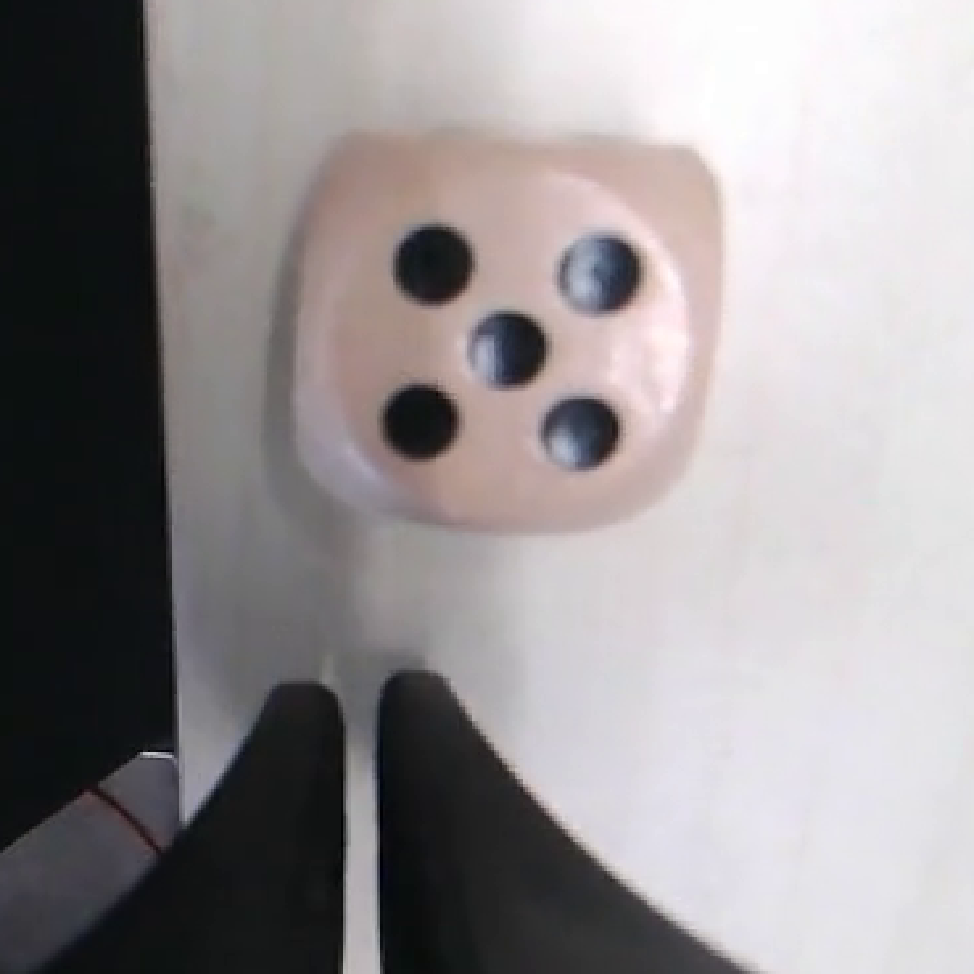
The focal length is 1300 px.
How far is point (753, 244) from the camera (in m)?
0.12
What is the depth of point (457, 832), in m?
0.09
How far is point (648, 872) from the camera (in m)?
0.13
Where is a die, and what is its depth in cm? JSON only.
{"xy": [505, 312], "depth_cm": 9.3}
